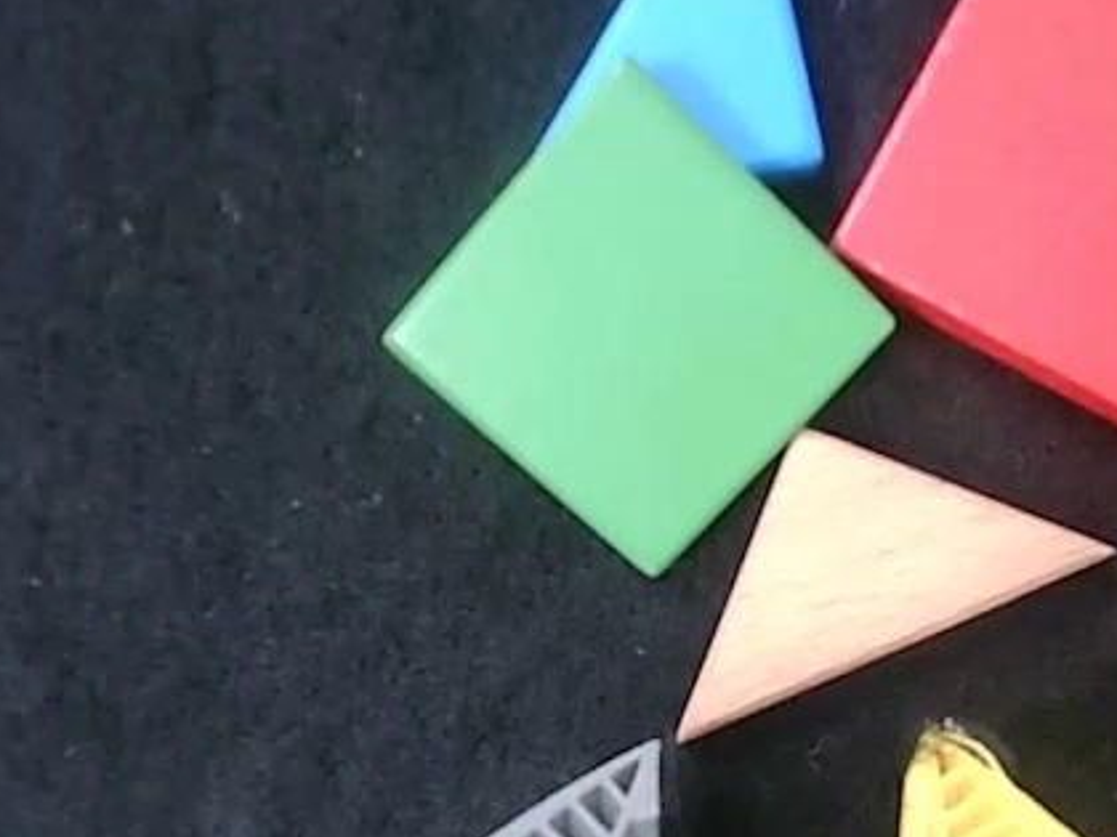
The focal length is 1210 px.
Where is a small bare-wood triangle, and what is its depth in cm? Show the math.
Location: (860, 599)
Edge pixels: (804, 431), (898, 648)
Size in pixels = √((898 - 804)² + (648 - 431)²) = 236 px
True size ≈ 2.4 cm
Distance = focal length · true size / size in pixels = 1210 · 2.4 / 236 = 12.3 cm
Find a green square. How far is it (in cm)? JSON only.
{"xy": [639, 346], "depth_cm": 11.6}
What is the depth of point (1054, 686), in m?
0.130
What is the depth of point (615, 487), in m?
0.119
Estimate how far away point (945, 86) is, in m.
0.119
